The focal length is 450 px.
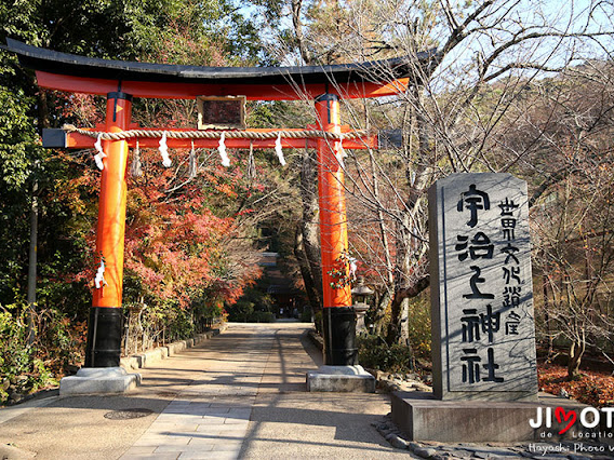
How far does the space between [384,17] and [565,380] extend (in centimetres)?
741

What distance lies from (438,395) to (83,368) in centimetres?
590

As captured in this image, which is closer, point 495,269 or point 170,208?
point 495,269

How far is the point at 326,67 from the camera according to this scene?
8.11m

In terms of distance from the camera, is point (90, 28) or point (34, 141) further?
point (90, 28)

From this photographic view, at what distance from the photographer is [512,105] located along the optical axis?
23.3ft

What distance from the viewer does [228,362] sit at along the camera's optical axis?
12.4 metres

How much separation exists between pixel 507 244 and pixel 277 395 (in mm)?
4348

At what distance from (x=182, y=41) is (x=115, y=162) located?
19.4 feet

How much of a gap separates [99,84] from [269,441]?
7.05 m

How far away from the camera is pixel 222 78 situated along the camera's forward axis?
8.26 metres

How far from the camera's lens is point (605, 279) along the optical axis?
7785mm

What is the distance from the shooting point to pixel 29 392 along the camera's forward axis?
8.23 meters

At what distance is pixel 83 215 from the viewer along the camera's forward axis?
10.0 meters

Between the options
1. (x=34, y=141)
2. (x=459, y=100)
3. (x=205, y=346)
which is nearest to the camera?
(x=459, y=100)

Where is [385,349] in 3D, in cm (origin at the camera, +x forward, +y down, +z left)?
(946, 250, -164)

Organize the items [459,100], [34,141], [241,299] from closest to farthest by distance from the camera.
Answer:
[459,100]
[34,141]
[241,299]

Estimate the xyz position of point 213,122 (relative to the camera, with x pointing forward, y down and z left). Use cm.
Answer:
(849, -203, 177)

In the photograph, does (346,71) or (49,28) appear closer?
(346,71)

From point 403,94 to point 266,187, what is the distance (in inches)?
403

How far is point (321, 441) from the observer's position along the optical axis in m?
4.98

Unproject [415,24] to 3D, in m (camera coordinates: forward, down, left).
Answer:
(8.53, -3.88, -2.04)

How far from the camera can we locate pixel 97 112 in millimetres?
11587
